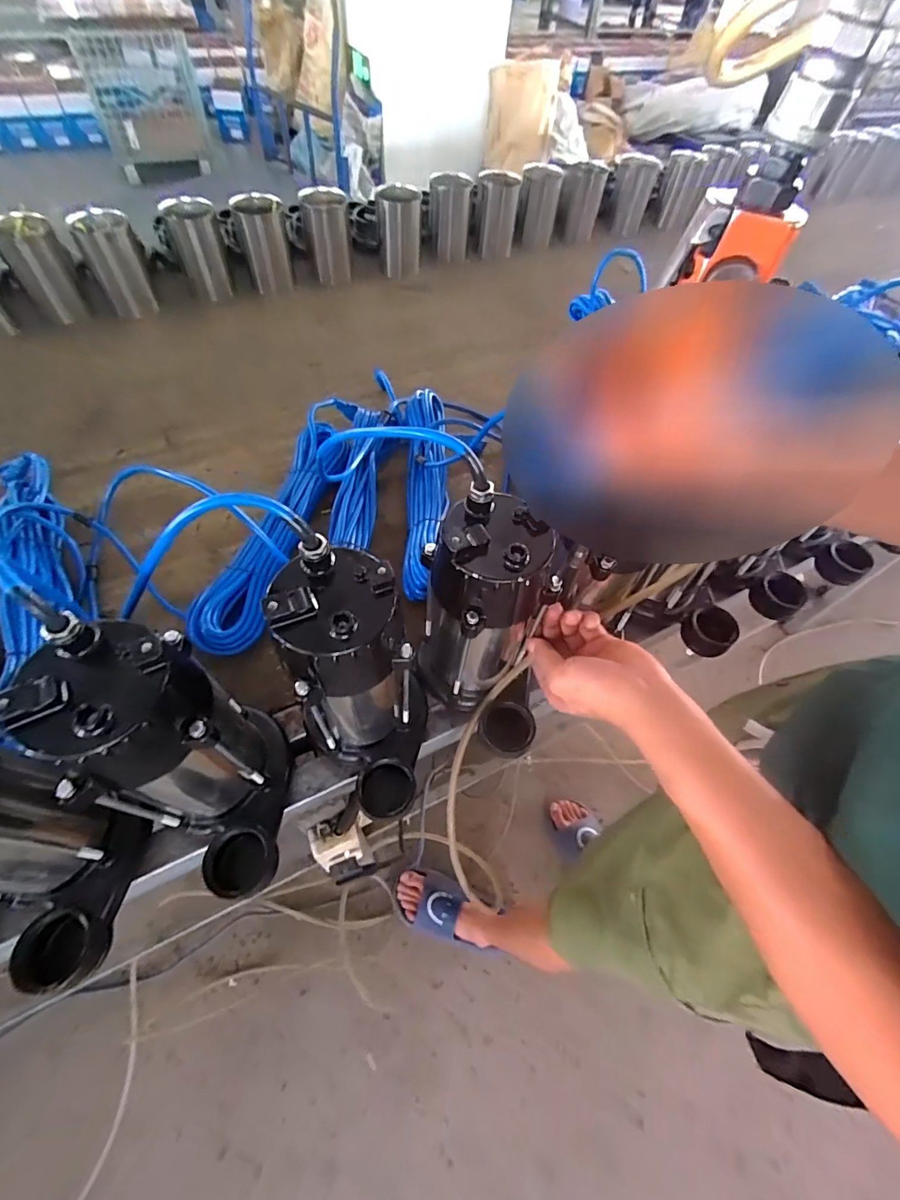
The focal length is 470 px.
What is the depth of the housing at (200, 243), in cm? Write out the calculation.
Edges: (180, 196), (223, 302)
Actual size ~ 21.7 cm
Size in pixels = sqrt((223 - 180)**2 + (302 - 196)**2) = 114 px
Distance = focal length * actual size / size in pixels = 470 * 21.7 / 114 = 89.5 cm
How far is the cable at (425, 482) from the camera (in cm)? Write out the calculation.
Edges: (426, 389), (425, 600)
Actual size ~ 28.3 cm
Size in pixels = sqrt((426 - 425)**2 + (600 - 389)**2) = 211 px
Distance = focal length * actual size / size in pixels = 470 * 28.3 / 211 = 63.0 cm
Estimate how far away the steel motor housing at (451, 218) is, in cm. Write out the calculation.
Edges: (452, 172), (442, 262)
Actual size ~ 19.8 cm
Size in pixels = sqrt((452 - 442)**2 + (262 - 172)**2) = 91 px
Distance = focal length * actual size / size in pixels = 470 * 19.8 / 91 = 102.3 cm
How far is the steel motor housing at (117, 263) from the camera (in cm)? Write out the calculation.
Edges: (89, 207), (144, 317)
Actual size ~ 22.2 cm
Size in pixels = sqrt((144 - 89)**2 + (317 - 207)**2) = 123 px
Distance = focal length * actual size / size in pixels = 470 * 22.2 / 123 = 84.8 cm
